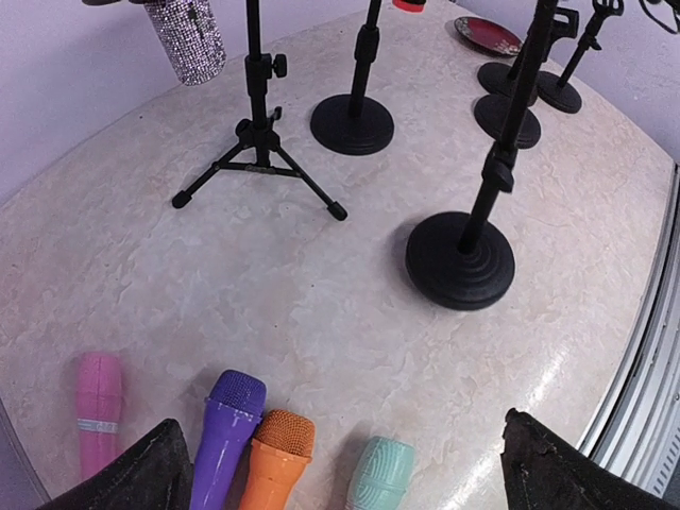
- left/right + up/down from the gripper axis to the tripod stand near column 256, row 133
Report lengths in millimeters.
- Left: 84 mm; up: 40 mm
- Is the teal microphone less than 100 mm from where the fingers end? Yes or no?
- No
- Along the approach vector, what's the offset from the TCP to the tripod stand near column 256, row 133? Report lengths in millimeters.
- Roughly 312 mm
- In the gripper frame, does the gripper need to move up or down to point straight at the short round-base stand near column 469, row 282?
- Down
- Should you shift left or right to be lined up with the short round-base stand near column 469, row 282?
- Right
